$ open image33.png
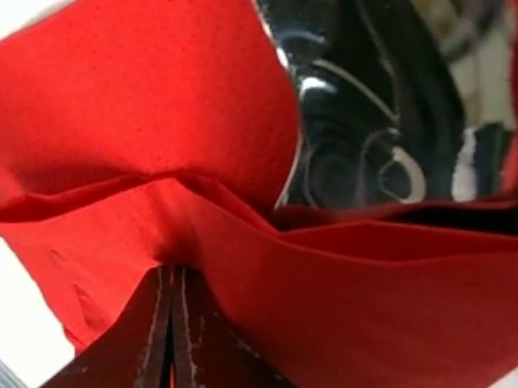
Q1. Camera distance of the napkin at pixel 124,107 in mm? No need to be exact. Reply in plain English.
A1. Depth: 126 mm.

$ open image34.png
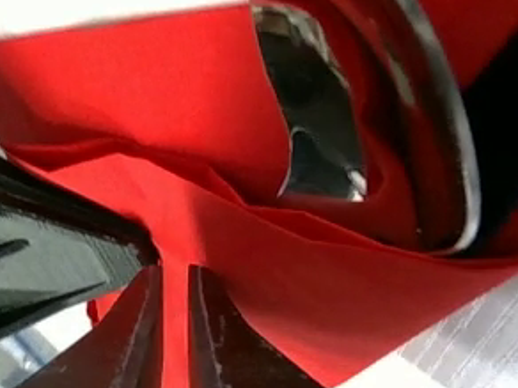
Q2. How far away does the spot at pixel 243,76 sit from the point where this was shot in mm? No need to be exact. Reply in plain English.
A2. Estimated at 123 mm.

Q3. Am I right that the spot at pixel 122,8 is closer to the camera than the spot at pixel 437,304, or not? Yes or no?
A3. no

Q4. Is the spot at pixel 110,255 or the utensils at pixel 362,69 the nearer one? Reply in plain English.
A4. The utensils at pixel 362,69 are closest.

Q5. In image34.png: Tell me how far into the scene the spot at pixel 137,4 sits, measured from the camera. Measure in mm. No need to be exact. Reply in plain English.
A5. Around 137 mm.

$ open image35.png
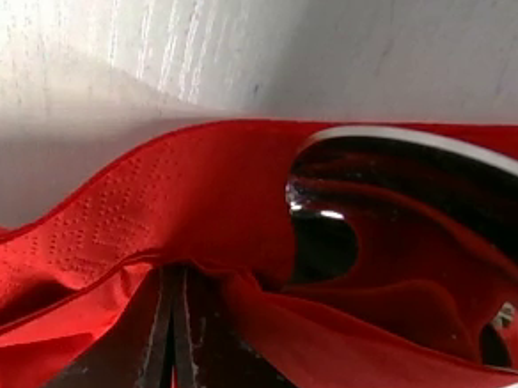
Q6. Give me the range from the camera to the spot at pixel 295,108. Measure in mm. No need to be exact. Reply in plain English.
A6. It's about 107 mm away.

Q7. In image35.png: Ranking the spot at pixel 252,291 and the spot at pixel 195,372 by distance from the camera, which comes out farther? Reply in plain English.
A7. The spot at pixel 252,291 is further away.

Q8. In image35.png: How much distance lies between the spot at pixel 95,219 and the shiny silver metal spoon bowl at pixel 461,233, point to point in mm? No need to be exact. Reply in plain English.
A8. Around 71 mm.

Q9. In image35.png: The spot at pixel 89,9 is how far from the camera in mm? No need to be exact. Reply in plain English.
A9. 114 mm or so.

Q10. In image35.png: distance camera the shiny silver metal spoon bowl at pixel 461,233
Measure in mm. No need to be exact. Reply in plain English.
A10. 105 mm.

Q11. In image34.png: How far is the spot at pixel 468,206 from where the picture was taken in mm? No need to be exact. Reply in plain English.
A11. Approximately 94 mm.

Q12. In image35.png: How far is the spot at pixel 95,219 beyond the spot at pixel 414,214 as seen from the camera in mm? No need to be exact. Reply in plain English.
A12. 30 mm behind.

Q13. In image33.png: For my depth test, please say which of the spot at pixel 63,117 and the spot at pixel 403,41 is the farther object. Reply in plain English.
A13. That's the spot at pixel 63,117.

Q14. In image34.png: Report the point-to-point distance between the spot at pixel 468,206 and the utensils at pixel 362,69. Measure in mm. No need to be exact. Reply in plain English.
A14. ~23 mm

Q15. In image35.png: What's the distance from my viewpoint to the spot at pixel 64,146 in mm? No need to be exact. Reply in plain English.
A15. It's about 147 mm away.

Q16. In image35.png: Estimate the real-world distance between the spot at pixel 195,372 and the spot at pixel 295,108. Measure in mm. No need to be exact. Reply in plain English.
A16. The distance is about 43 mm.

